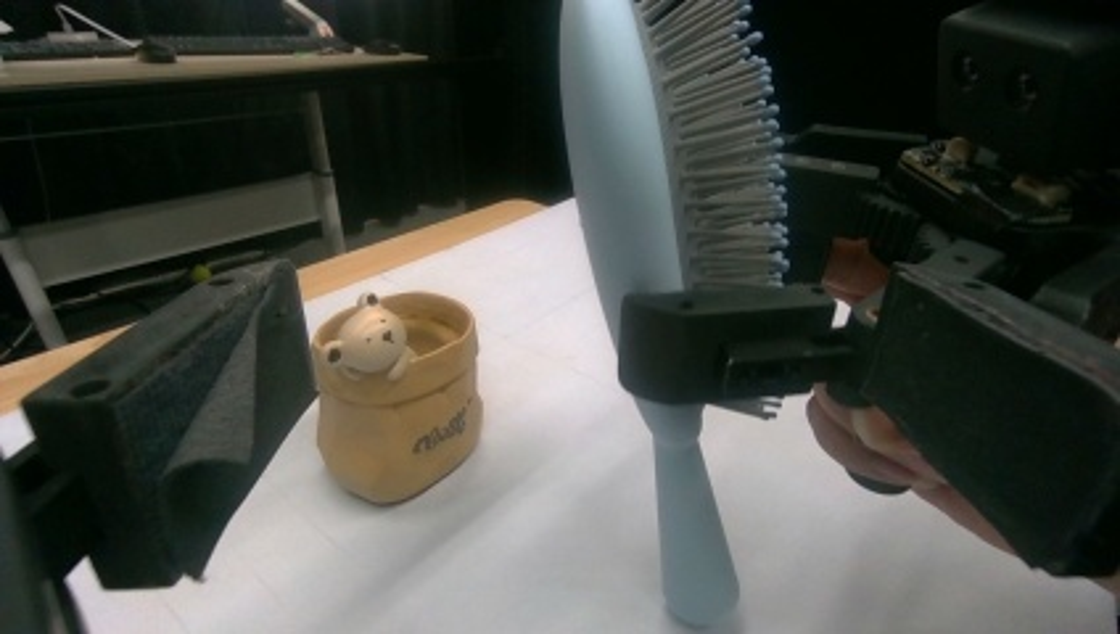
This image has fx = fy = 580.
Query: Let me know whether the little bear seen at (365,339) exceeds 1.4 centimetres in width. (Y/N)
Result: Y
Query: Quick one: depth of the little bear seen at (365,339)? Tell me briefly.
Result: The little bear seen at (365,339) has a depth from the camera of 22.9 centimetres.
